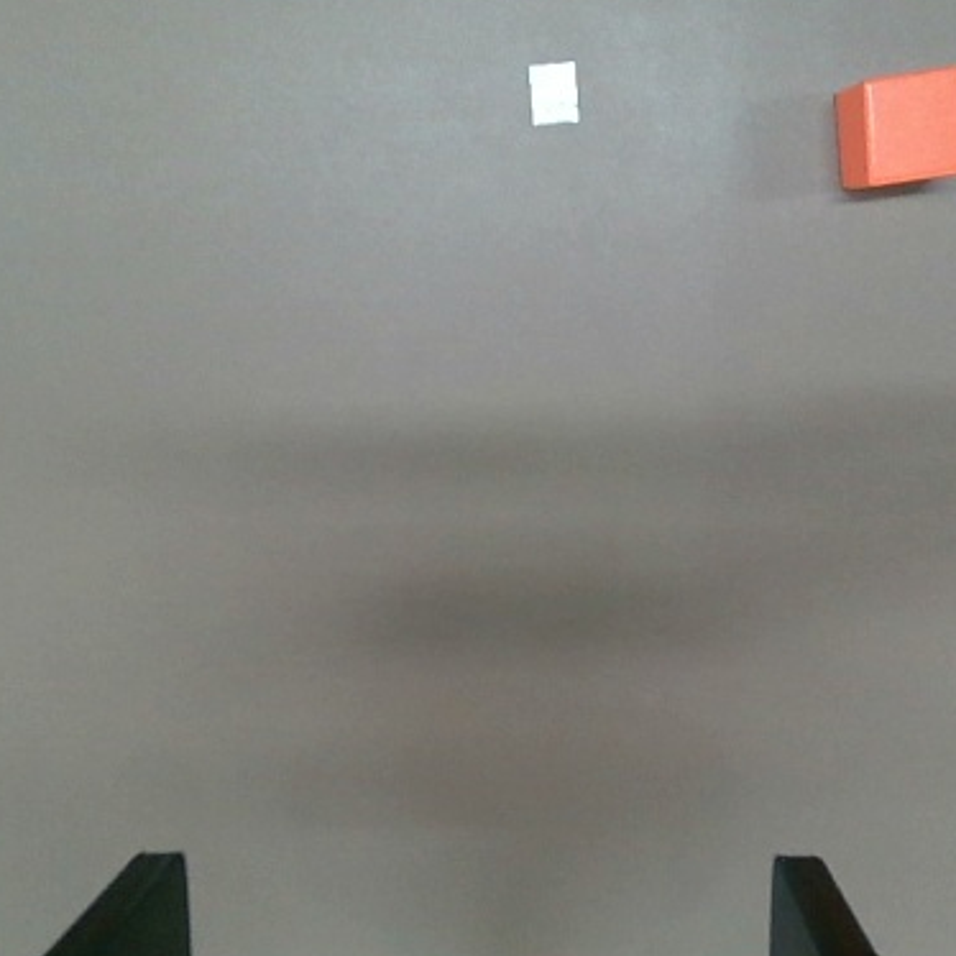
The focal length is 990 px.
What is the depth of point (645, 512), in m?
0.57
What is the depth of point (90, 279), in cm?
54.1
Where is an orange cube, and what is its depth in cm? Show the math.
Location: (903, 123)
Endpoints: (897, 76), (911, 180)
Size in the image = sqrt((911 - 897)**2 + (180 - 76)**2) = 105 px
True size ~ 4.9 cm
Depth = focal length * true size / size in the image = 990 * 4.9 / 105 = 46.2 cm
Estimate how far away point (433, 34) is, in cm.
51.0
